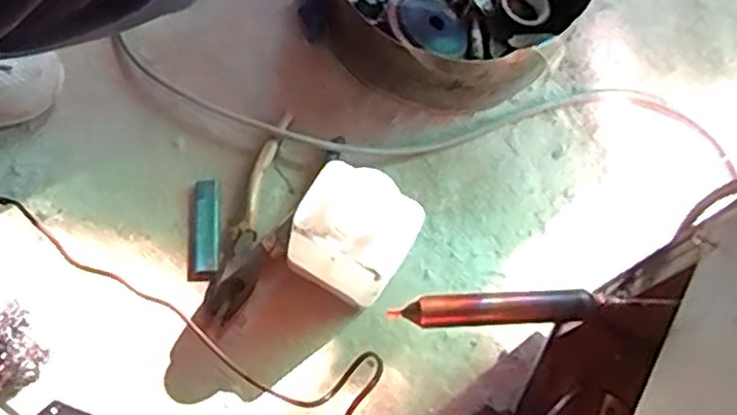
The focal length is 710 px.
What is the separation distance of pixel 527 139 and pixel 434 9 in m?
0.149

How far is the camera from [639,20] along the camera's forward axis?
0.762m

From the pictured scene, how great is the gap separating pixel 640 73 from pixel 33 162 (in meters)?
0.587

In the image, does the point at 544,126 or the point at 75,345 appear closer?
the point at 75,345

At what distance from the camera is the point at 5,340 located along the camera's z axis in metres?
0.524

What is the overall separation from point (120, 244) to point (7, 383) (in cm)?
14.1

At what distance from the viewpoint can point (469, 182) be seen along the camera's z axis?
663mm

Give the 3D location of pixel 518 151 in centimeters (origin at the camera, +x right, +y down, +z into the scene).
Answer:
(13.7, -5.2, 68.3)

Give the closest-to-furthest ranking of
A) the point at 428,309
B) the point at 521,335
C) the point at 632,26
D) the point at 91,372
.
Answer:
the point at 428,309 < the point at 91,372 < the point at 521,335 < the point at 632,26

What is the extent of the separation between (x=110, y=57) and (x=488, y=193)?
14.81 inches

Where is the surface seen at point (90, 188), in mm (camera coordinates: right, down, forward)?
(-249, -17, 614)

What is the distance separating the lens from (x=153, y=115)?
641 mm

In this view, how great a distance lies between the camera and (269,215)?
62.1cm

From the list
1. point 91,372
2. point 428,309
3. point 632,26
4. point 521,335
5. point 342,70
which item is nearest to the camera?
point 428,309

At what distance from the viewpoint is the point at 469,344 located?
60.7cm

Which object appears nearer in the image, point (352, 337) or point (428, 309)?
point (428, 309)

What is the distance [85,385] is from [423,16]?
16.90 inches

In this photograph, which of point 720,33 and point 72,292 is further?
point 720,33

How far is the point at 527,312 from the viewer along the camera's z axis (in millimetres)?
414

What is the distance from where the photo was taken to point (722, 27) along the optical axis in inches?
30.42

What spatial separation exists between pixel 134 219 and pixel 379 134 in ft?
0.761

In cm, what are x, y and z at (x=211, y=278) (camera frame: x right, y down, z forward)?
(-13.2, 5.9, 58.7)

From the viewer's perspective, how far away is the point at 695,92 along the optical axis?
0.734 m
